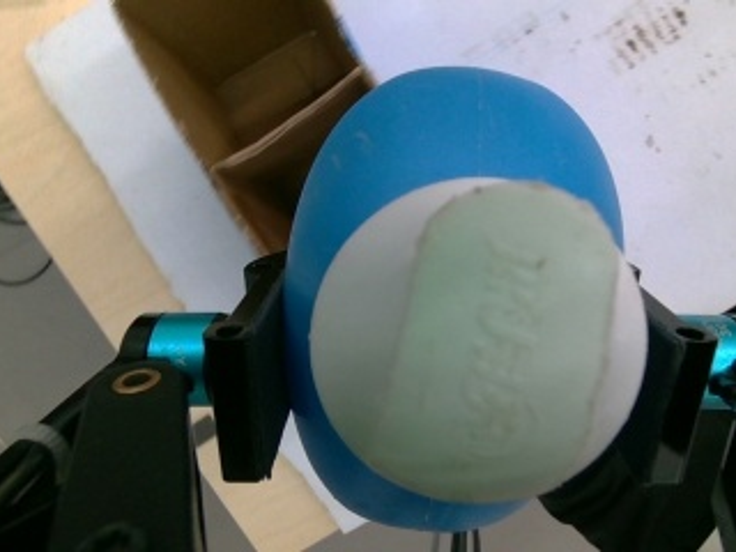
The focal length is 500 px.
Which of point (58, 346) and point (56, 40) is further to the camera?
point (58, 346)

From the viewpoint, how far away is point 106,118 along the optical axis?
0.43 m

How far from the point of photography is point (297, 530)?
18.66 inches

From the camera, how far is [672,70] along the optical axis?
0.40m

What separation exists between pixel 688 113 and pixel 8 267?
1.31 metres

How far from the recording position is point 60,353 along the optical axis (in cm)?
116.4

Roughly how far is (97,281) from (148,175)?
109mm

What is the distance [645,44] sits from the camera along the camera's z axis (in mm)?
402

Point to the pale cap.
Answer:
(479, 369)

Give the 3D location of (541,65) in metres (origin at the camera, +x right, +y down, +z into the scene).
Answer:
(0.145, -0.175, 0.407)

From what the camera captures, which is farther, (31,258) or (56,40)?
(31,258)

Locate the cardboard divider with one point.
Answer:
[284, 143]

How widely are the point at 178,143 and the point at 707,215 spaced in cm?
45.7

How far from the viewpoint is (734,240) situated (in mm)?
415

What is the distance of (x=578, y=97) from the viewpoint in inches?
16.09

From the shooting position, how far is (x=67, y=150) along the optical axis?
1.467 feet

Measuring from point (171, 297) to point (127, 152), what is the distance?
0.13 metres

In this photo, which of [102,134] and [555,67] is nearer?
[555,67]

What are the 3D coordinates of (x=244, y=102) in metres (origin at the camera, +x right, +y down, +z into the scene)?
(-0.101, -0.143, 0.416)
